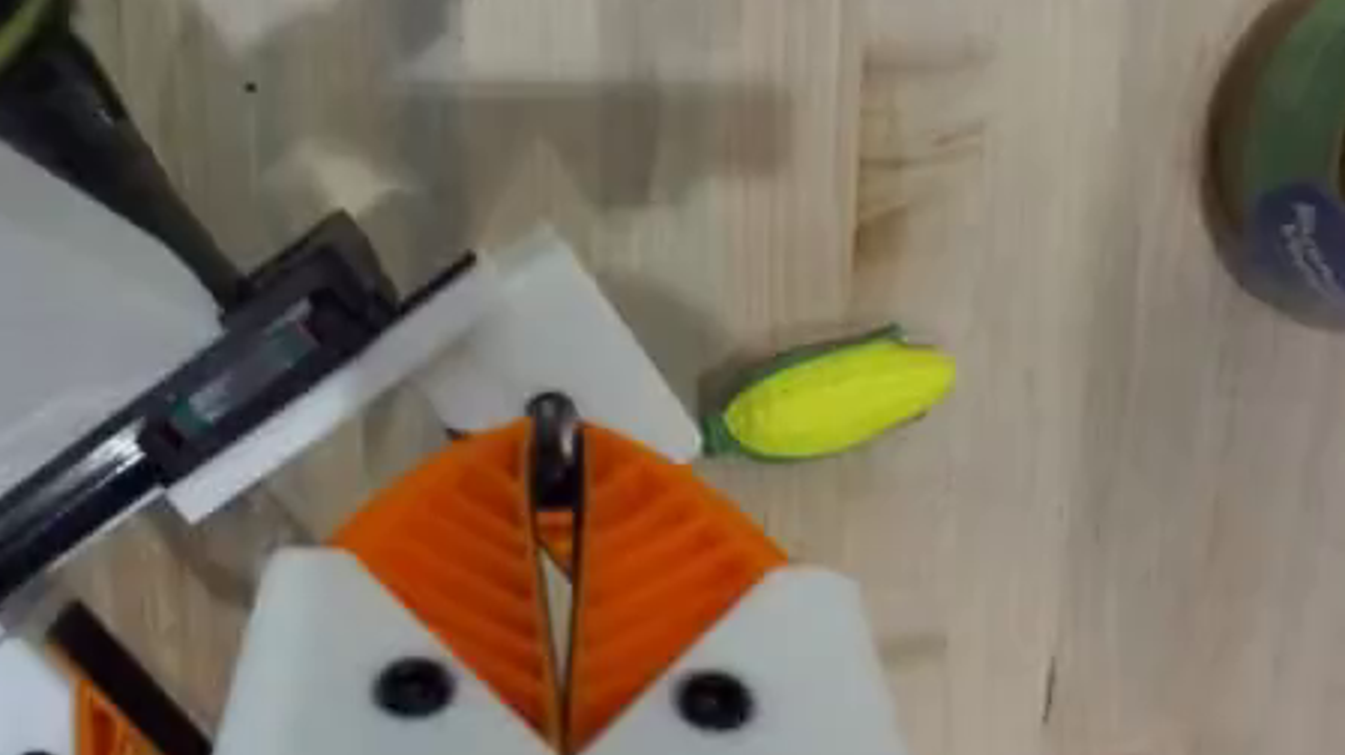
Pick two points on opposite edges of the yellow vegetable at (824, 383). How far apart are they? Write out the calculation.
Real span ≈ 3.8 cm
Endpoints: (815, 345), (840, 450)
Span in pixels = sqrt((840 - 815)^2 + (450 - 345)^2) = 108 px
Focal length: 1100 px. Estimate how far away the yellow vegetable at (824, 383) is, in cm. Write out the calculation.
Depth = focal length * real span / span in pixels = 1100 * 3.8 / 108 = 38.7 cm
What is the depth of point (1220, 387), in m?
0.418
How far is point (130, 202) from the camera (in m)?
0.201
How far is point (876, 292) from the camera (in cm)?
40.0
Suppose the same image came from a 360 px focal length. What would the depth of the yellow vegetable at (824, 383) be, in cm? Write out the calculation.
Depth = focal length * real span / span in pixels = 360 * 3.8 / 108 = 12.7 cm
